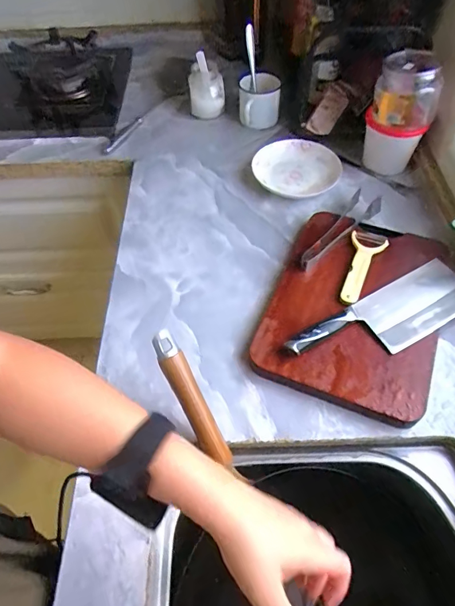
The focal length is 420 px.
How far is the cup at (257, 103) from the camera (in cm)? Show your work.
Edge pixels: (259, 72), (259, 130)
Real span ≈ 13.1 cm
Span in pixels = 130 - 72 = 58 px
Distance from the camera = focal length * real span / span in pixels = 420 * 13.1 / 58 = 94.9 cm
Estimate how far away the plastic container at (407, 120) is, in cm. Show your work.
Edge pixels: (422, 50), (380, 175)
Real span ≈ 24.7 cm
Span in pixels = sqrt((422 - 380)^2 + (175 - 50)^2) = 132 px
Distance from the camera = focal length * real span / span in pixels = 420 * 24.7 / 132 = 78.6 cm
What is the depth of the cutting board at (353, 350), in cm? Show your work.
Edge pixels: (412, 234), (350, 410)
Real span ≈ 28.6 cm
Span in pixels = sqrt((412 - 350)^2 + (410 - 234)^2) = 187 px
Distance from the camera = focal length * real span / span in pixels = 420 * 28.6 / 187 = 64.2 cm
